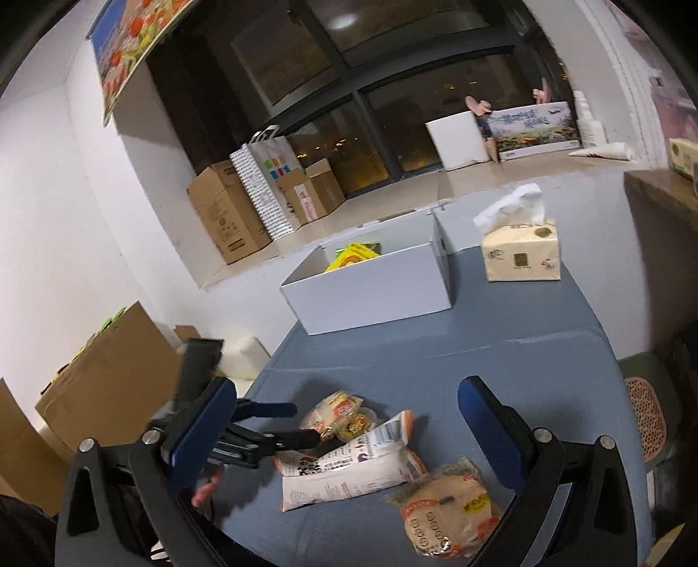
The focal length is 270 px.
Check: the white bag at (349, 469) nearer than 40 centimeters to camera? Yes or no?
yes
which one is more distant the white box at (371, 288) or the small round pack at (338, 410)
the white box
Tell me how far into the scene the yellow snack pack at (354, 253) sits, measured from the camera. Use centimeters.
51.6 centimeters
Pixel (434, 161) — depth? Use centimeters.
91.8 centimeters
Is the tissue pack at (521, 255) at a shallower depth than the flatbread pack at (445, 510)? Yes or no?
no
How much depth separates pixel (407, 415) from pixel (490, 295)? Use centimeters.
15.1 centimeters
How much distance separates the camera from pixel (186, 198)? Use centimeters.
93.0 centimeters
